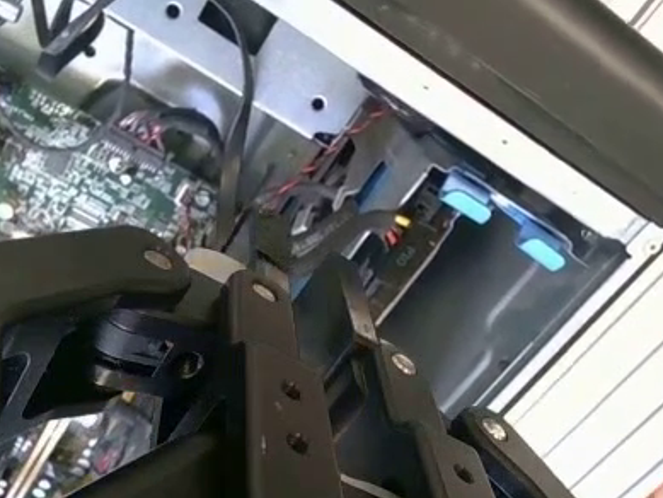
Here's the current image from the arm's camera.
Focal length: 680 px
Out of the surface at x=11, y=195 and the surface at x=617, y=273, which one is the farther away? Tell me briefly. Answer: Probably the surface at x=11, y=195.
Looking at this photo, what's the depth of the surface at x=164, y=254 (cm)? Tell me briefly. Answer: That's 11.3 cm.
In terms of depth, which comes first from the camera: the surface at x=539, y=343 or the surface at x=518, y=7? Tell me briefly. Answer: The surface at x=518, y=7 is in front.
